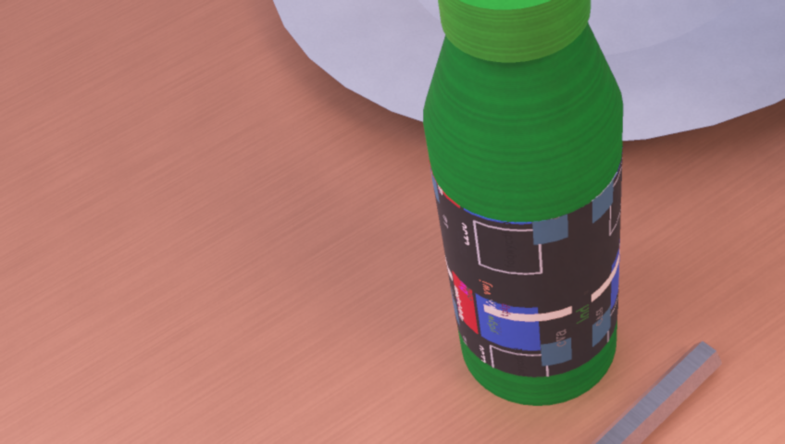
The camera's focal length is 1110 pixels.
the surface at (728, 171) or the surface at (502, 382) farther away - The surface at (728, 171)
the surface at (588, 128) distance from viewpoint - 8.9 inches
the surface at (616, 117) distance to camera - 9.2 inches
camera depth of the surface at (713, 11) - 15.0 inches
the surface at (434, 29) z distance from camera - 15.5 inches
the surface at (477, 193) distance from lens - 9.3 inches
